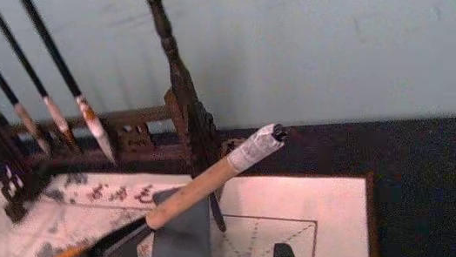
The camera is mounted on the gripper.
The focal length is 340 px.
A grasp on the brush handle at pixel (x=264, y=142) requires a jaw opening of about 0.013 m.
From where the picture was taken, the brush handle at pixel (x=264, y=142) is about 0.188 m away.
